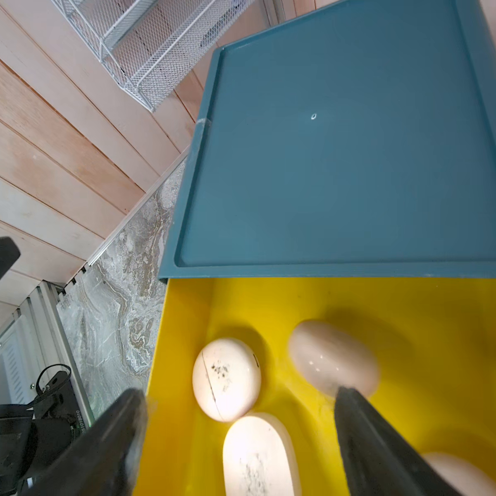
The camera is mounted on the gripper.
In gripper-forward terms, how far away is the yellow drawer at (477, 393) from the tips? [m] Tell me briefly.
Roughly 0.036 meters ahead of the tips.
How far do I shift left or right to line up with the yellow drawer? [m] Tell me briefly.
Estimate: 0.123 meters to the right.
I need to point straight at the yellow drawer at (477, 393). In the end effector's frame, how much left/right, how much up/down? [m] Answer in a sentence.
You'd move 0.123 meters to the right and 0.042 meters down.
